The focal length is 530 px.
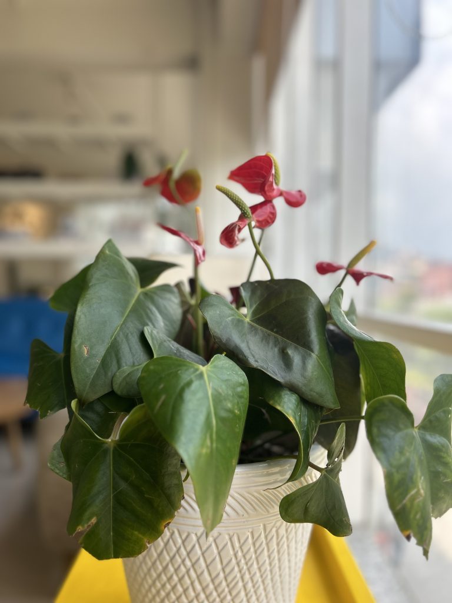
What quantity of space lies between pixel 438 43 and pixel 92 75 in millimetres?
4339

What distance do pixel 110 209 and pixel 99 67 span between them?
3.29 ft

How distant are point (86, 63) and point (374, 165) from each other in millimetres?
3026

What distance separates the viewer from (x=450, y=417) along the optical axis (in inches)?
15.2

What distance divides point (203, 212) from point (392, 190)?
2.48 meters

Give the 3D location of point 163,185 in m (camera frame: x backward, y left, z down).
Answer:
(-0.56, 0.07, -0.12)

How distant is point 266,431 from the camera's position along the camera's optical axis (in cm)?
48

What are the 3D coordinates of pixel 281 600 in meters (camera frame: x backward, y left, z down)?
(-0.49, -0.05, 0.28)

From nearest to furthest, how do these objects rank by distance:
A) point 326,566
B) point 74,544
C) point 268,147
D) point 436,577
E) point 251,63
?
point 326,566 → point 436,577 → point 74,544 → point 268,147 → point 251,63

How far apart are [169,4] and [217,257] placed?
3268 mm

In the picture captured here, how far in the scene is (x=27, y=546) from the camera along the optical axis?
192 cm

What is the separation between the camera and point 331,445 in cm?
40

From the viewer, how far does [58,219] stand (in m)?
5.11

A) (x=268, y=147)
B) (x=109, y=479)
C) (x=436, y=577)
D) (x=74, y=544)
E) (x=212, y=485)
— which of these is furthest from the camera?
(x=268, y=147)

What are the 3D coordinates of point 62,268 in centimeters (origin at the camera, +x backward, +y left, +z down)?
(-482, 149, -30)

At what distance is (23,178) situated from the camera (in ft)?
12.8

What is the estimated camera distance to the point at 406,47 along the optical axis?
1133mm

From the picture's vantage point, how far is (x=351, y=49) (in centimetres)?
136

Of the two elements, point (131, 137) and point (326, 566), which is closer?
point (326, 566)

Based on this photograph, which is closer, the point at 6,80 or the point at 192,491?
the point at 192,491

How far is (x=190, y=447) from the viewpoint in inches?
11.8

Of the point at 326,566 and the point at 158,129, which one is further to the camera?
the point at 158,129

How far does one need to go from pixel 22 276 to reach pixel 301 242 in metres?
3.57
